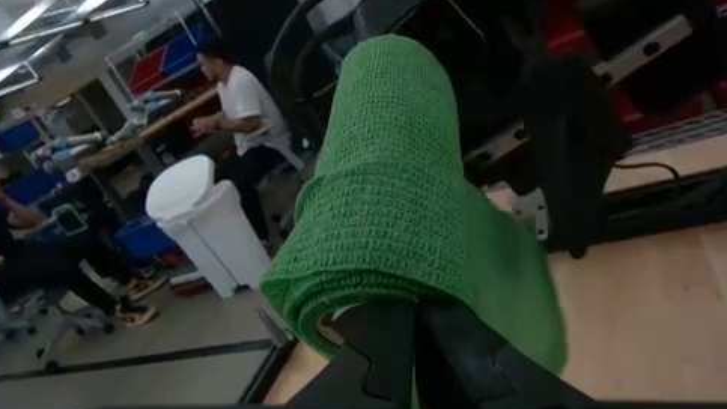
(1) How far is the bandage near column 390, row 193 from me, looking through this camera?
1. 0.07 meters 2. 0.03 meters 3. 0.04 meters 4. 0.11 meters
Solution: 4
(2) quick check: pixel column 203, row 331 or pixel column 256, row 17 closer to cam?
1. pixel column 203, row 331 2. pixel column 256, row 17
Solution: 1
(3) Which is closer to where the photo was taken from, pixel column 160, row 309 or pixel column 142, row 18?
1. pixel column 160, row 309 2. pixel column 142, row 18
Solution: 1
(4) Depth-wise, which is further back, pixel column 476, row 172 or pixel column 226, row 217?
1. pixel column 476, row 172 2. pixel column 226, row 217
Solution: 2
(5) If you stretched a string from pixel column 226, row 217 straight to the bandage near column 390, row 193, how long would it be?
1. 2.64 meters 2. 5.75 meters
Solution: 1
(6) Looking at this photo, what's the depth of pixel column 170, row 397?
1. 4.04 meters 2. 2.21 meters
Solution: 2
